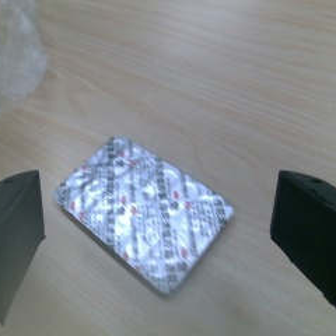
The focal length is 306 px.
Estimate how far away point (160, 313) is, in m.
0.141
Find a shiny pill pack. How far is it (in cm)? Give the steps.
Position in the image: (146, 210)
Edges: (107, 249), (177, 168)
Span in the image = sqrt((177 - 107)^2 + (249 - 168)^2) = 107 px
True span: about 6.0 cm
Distance from the camera = focal length * true span / span in the image = 306 * 6.0 / 107 = 17.2 cm
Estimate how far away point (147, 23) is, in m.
0.280
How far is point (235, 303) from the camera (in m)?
0.140
